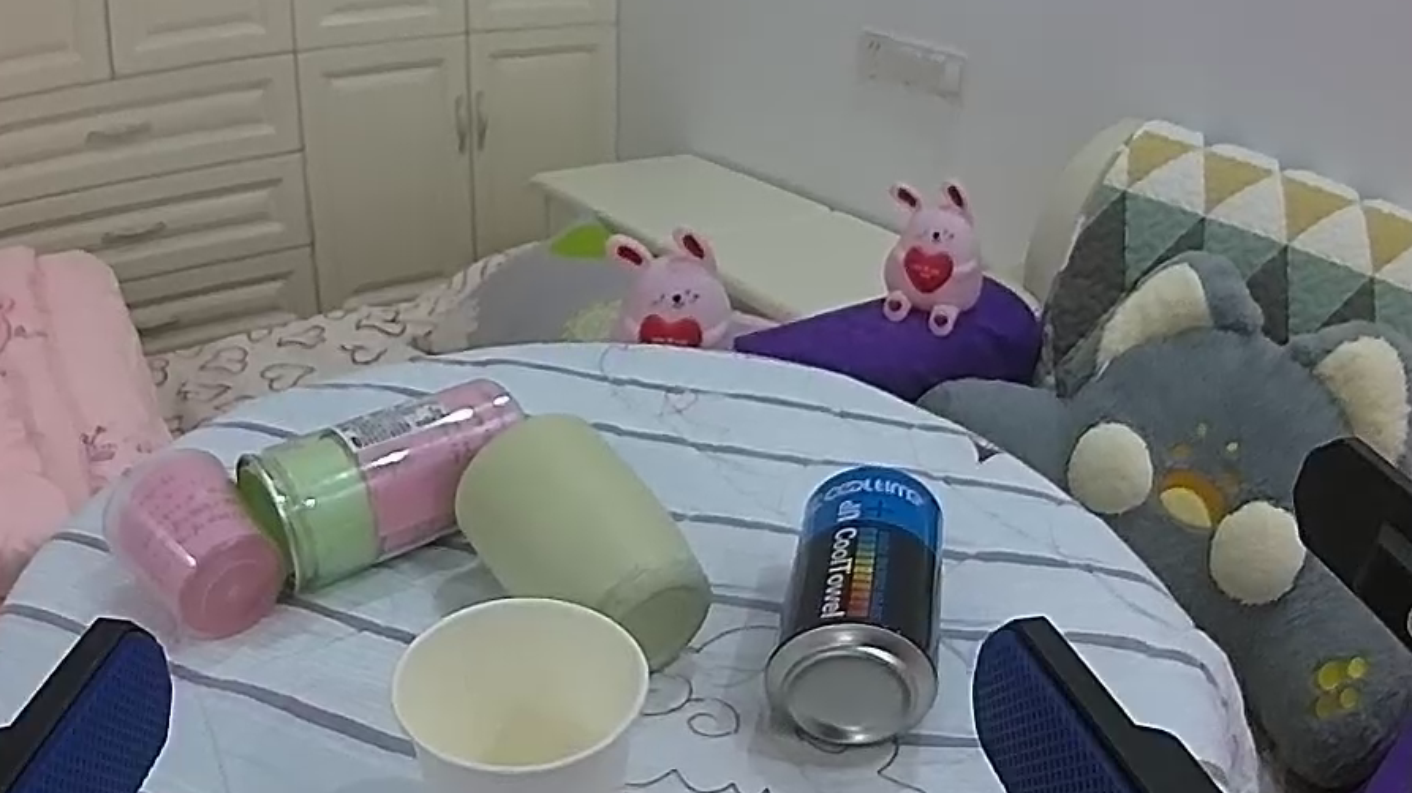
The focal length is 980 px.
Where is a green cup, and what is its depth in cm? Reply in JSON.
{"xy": [584, 536], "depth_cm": 37.7}
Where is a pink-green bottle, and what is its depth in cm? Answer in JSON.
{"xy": [381, 477], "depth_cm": 42.4}
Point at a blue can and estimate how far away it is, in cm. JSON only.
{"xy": [859, 604], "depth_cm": 33.0}
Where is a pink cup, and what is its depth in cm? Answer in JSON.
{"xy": [196, 544], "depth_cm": 38.3}
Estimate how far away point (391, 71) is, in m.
2.075
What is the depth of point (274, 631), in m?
0.401
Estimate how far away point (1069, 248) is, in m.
1.054
